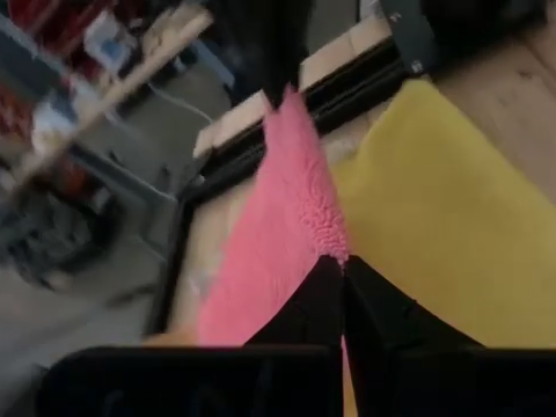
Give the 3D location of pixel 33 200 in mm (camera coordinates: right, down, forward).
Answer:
(-1590, -49, 2583)

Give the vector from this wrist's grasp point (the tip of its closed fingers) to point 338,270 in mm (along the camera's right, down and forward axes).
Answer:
(-5, -4, -15)

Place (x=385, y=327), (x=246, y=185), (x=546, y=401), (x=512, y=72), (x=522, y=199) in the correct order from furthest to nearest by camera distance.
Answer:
(x=246, y=185) → (x=512, y=72) → (x=522, y=199) → (x=385, y=327) → (x=546, y=401)

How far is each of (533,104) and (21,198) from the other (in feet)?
9.728

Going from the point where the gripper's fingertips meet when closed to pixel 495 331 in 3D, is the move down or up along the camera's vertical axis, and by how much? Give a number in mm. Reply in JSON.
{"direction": "down", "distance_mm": 44}

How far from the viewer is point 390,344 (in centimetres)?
6.0

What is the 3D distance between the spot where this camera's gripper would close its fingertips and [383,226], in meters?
0.169

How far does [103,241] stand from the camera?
2663 mm

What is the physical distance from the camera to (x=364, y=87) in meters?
0.362

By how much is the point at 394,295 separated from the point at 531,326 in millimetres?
148

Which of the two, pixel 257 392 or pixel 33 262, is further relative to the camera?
pixel 33 262

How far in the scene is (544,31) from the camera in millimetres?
273

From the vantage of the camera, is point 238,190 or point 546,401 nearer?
point 546,401

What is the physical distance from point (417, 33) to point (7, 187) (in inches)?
111.76

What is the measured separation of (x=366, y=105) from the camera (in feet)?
1.194

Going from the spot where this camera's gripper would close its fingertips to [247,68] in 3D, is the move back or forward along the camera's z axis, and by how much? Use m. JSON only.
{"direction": "forward", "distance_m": 0.115}

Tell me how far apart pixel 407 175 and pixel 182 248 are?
26.4cm

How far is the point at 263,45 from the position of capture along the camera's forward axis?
21.4 cm

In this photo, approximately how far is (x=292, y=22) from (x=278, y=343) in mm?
199

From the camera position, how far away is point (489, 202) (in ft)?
0.738

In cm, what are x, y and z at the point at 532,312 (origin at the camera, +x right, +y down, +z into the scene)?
(12.9, 5.3, 17.8)

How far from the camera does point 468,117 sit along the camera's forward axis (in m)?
0.274

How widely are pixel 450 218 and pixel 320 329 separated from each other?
0.203 metres

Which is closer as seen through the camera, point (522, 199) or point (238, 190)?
point (522, 199)

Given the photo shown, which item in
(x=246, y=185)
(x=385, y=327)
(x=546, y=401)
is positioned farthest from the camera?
(x=246, y=185)

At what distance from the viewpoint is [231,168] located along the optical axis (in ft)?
1.426

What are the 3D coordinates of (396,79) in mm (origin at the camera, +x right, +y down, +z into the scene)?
(112, -122, 345)
